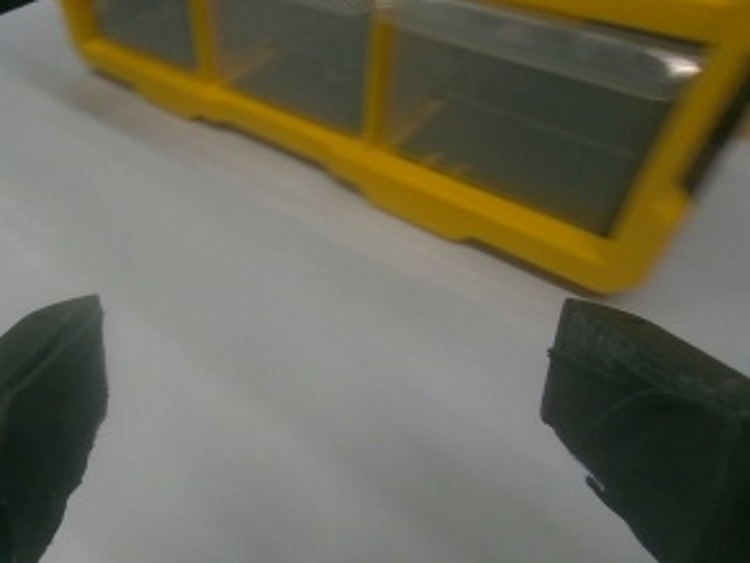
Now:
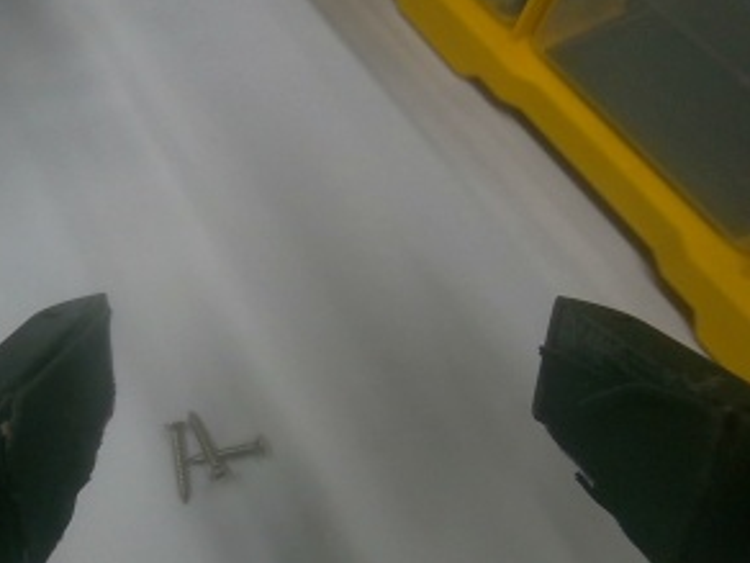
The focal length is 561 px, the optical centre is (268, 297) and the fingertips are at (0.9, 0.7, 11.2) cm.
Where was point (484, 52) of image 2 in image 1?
[190, 96]
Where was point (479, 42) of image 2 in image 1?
[184, 92]
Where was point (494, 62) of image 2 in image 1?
[197, 98]
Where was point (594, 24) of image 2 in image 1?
[254, 65]
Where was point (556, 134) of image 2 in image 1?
[251, 126]
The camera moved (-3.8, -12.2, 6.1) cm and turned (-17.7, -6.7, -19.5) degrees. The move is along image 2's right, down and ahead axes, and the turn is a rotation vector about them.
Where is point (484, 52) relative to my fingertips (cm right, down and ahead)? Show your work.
Match in image 1: (190, 96)
Lens distortion: small
Without the rotation = (190, 96) rotated by (17.7, 6.7, 19.5) degrees = (365, -134)
Shift in y = -134 − 52 = -186 px
Pixels from centre = -134 − 297 = -431 px
Depth = (focal length × move down − pixels from centre × move ahead) / shift = (561 × (-12.2) − (-431) × 6.1) / (-186) = (-6844.2 − (-2629.1)) / (-186) = -4215.1 / (-186) = 22.7 cm
Right of the camera = (x − centre x) × depth / focal length = (484 − 268) × 22.7 / 561 = 8.7 cm
Down from the camera = (y − centre y) × depth / focal length = (52 − 297) × 22.7 / 561 = -9.9 cm
From the fingertips = (right, down, depth) − fingertips = (8.7, -9.9, 22.7) − (0.9, 0.7, 11.2) = (7.8, -10.6, 11.5) cm
Between the fingers? no
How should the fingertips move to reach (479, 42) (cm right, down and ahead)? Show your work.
Match in image 1: (184, 92)
Lens distortion: small
Without the rotation = (184, 92) rotated by (17.7, 6.7, 19.5) degrees = (360, -142)
Shift in y = -142 − 42 = -184 px
Pixels from centre = -142 − 297 = -439 px
Depth = (focal length × move down − pixels from centre × move ahead) / shift = (561 × (-12.2) − (-439) × 6.1) / (-184) = (-6844.2 − (-2677.9)) / (-184) = -4166.3 / (-184) = 22.6 cm
Right of the camera = (x − centre x) × depth / focal length = (479 − 268) × 22.6 / 561 = 8.5 cm
Down from the camera = (y − centre y) × depth / focal length = (42 − 297) × 22.6 / 561 = -10.3 cm
From the fingertips = (right, down, depth) − fingertips = (8.5, -10.3, 22.6) − (0.9, 0.7, 11.2) = (7.6, -11.0, 11.4) cm
Between the fingers? no
